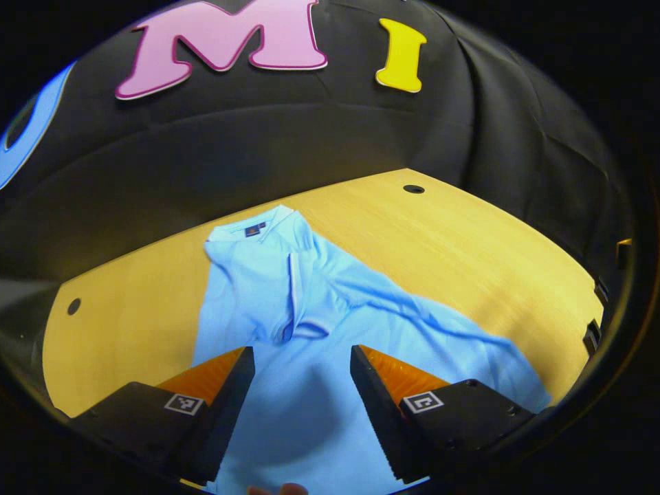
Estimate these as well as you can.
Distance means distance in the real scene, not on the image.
d(the spot at pixel (364, 168), the spot at pixel (204, 386)) = 57.0 centimetres
the spot at pixel (364, 168) depth (from camera) = 52.9 centimetres
farther one between the spot at pixel (436, 348) and the spot at pixel (180, 137) = the spot at pixel (180, 137)
sensor-to-spot at pixel (204, 386) distance = 7.1 centimetres
estimated depth of the spot at pixel (249, 280) = 25.9 centimetres
the spot at pixel (315, 253) z distance from camera = 30.5 centimetres
range the spot at pixel (180, 137) to the spot at pixel (315, 253) = 30.2 centimetres
